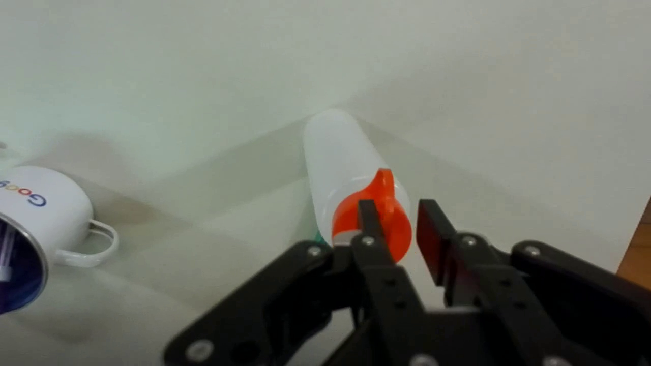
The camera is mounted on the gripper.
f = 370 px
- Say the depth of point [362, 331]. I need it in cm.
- ~9.0 centimetres
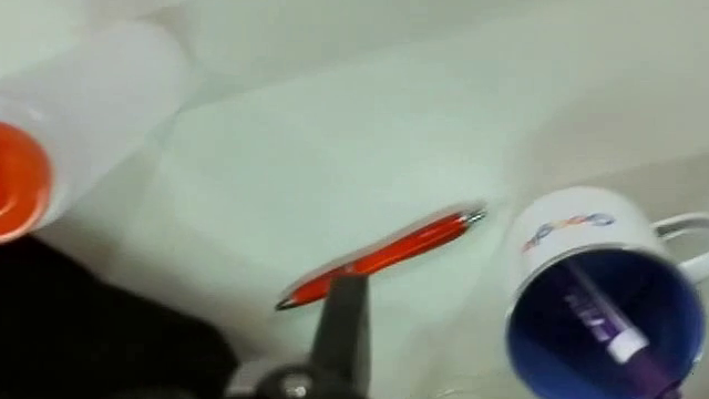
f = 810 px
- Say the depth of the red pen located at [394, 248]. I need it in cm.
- ~46.2 centimetres
